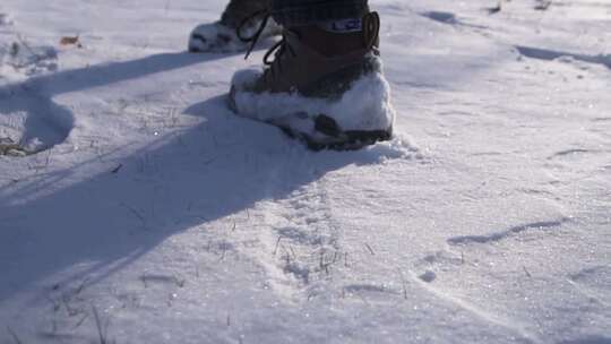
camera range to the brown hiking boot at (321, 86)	1.775 m
